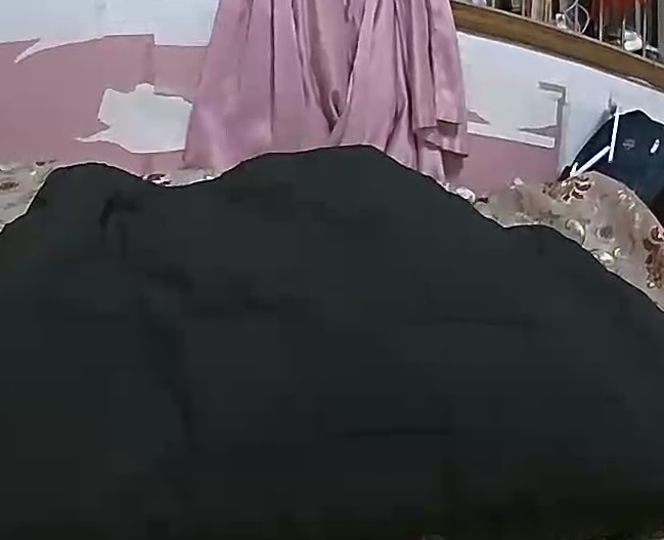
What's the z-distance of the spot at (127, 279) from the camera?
31.0 centimetres
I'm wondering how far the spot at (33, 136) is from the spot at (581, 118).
146.4 centimetres
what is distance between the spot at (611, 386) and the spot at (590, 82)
159.1 centimetres
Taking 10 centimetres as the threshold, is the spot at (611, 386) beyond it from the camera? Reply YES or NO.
YES
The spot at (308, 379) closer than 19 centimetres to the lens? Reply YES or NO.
NO
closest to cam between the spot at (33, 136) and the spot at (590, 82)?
the spot at (33, 136)
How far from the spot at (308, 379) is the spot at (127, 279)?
10.9 centimetres
